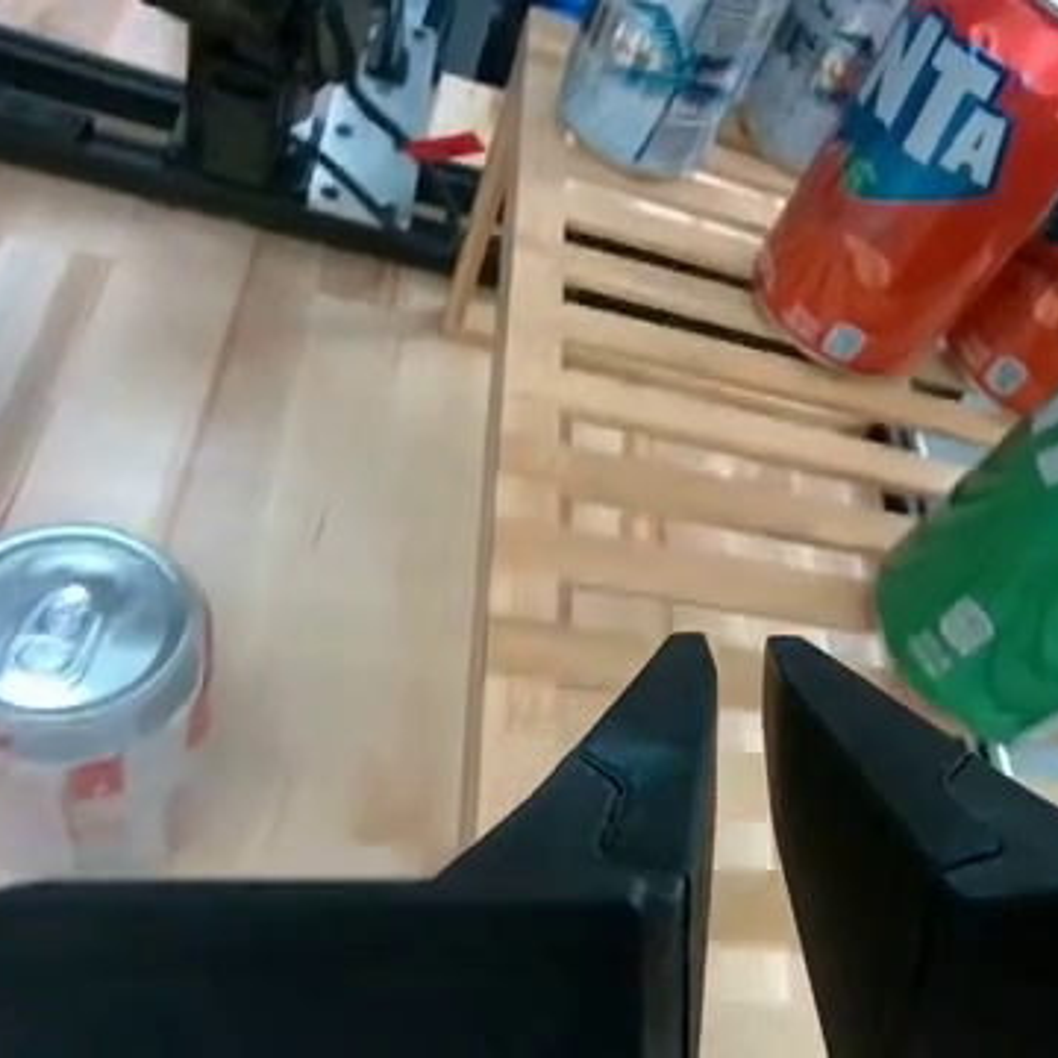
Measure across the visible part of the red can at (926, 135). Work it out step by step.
Actual span ≈ 6.0 cm
Edges: (864, 82), (1034, 227)
Apparent span = √((1034 − 864)² + (227 − 82)²) = 223 px
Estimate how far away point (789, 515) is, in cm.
26.8
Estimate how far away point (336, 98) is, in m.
0.487
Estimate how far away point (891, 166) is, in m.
0.254
